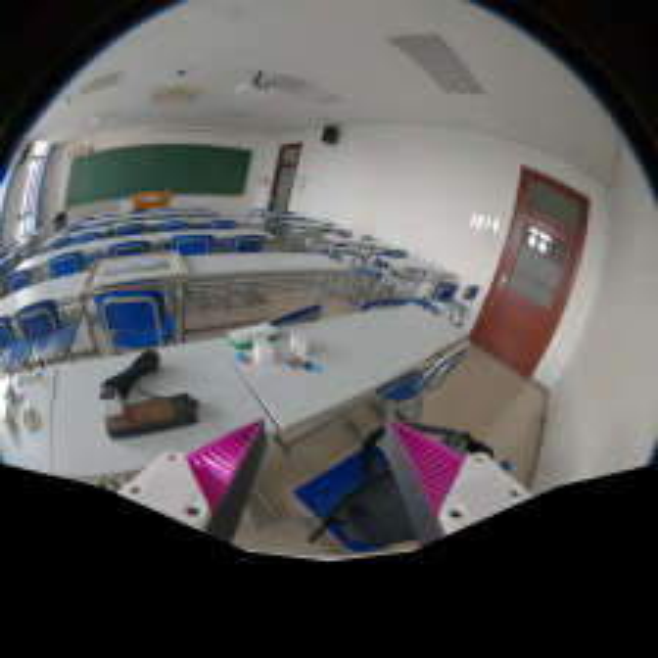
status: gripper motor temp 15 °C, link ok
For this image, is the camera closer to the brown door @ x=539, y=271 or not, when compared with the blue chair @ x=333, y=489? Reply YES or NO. NO
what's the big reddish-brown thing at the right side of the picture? a door with glass panes
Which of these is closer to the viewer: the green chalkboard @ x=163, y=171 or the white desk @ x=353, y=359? The white desk
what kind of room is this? It's a classroom with rows of desks and chairs.
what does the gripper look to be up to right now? The open, empty gripper is held near a desk with small items on it, perhaps about to pick something up.
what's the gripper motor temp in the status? 15 °C
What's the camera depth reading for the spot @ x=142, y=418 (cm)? 39.8 cm
